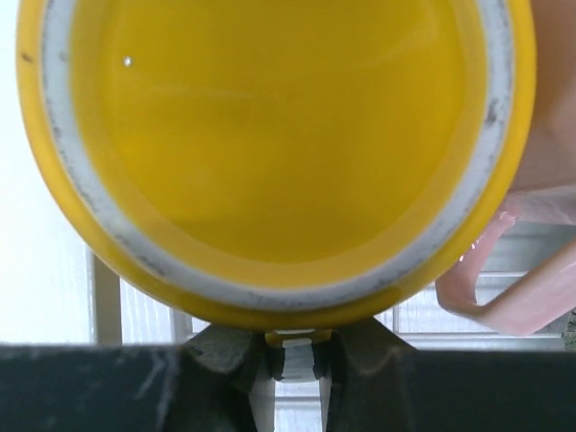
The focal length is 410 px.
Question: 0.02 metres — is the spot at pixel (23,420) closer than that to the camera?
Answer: no

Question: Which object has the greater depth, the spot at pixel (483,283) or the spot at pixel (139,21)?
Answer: Comparing how far the spot at pixel (483,283) and the spot at pixel (139,21) are from the camera, the farther is the spot at pixel (483,283).

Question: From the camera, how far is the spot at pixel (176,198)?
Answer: The camera is separated from the spot at pixel (176,198) by 0.086 metres.

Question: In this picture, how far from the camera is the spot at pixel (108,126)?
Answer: The picture puts the spot at pixel (108,126) at a depth of 0.084 metres.

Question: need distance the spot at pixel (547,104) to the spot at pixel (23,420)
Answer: As the crow flies, the spot at pixel (547,104) to the spot at pixel (23,420) is 0.095 metres.

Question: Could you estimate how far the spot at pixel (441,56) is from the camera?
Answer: From the lens, the spot at pixel (441,56) is about 0.078 metres away.

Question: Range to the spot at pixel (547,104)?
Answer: From the viewpoint of this photo, the spot at pixel (547,104) is 0.080 metres away.

